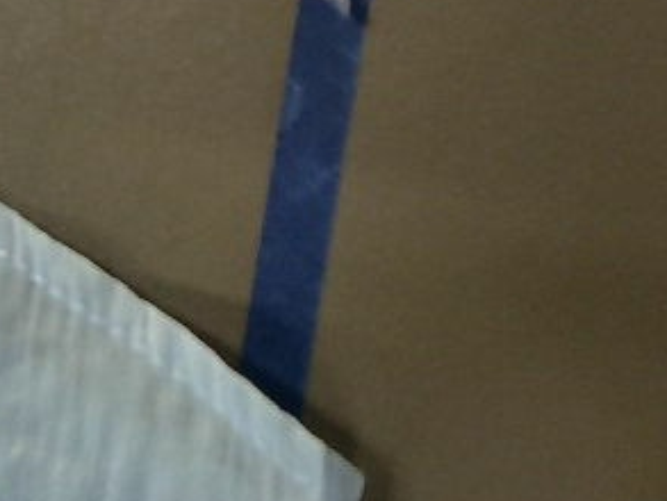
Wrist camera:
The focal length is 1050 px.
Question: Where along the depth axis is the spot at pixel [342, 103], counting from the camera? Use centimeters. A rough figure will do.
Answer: 15 cm

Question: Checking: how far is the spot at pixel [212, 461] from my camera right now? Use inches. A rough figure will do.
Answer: 6 in

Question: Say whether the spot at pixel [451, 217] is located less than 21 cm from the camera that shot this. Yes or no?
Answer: Yes

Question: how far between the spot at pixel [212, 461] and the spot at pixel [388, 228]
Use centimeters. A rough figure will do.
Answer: 4 cm

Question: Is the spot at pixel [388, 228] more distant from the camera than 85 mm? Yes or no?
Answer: Yes

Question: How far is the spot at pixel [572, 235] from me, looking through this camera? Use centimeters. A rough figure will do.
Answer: 15 cm

